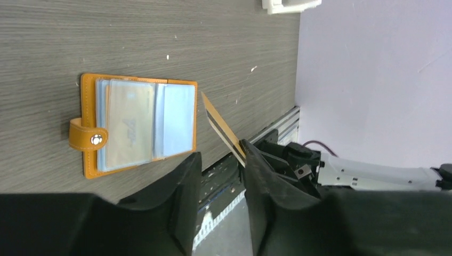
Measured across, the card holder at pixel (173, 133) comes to 10 centimeters.
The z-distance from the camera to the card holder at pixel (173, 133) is 31 centimeters.
